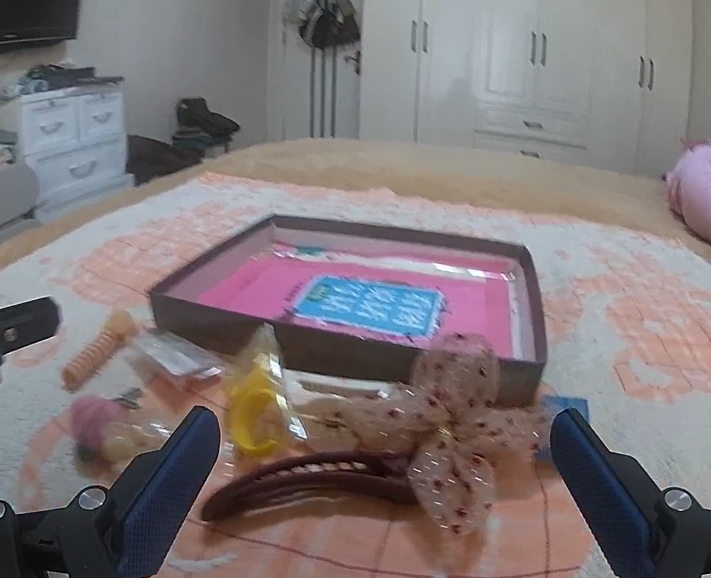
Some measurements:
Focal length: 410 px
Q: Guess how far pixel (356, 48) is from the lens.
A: around 284.8 cm
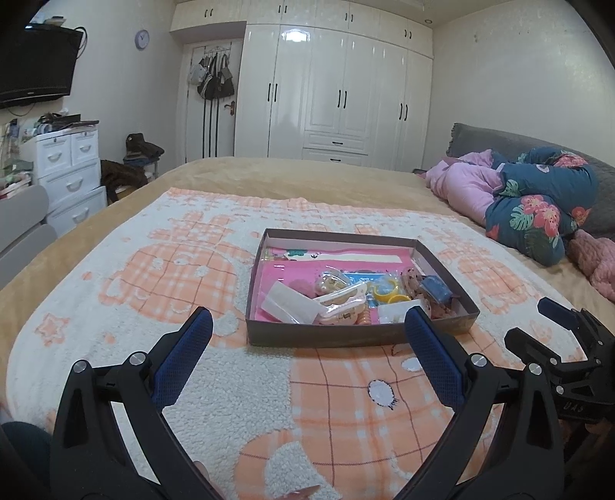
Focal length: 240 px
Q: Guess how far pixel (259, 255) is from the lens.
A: around 34.7 cm
